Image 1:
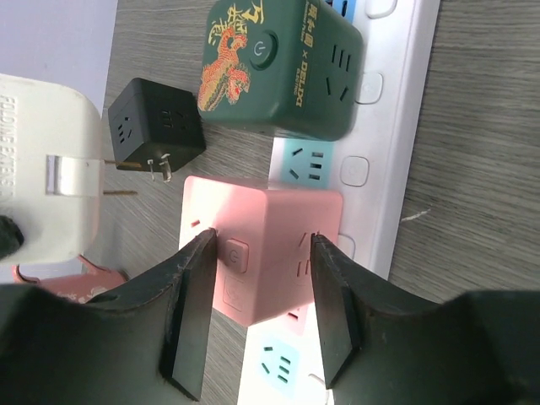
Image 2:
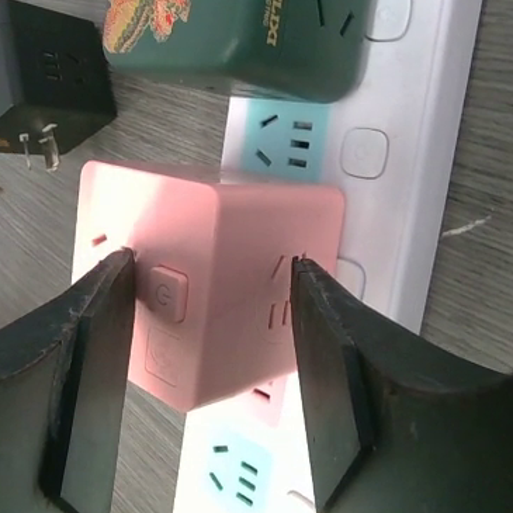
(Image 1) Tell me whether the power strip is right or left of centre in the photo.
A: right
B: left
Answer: A
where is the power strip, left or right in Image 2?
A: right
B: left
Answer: A
